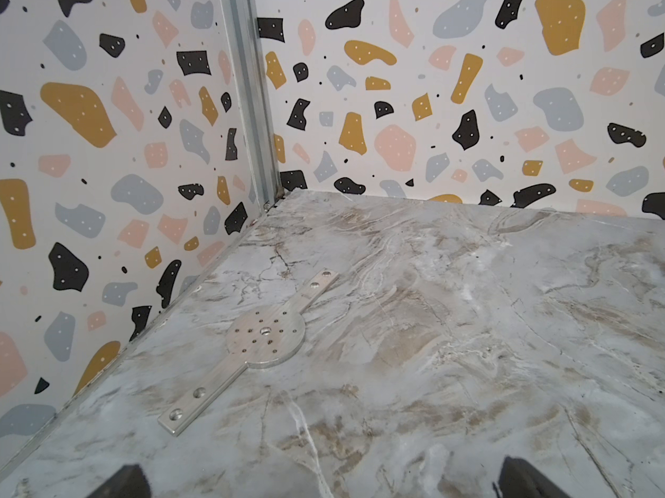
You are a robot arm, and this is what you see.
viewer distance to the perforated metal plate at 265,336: 295 mm.
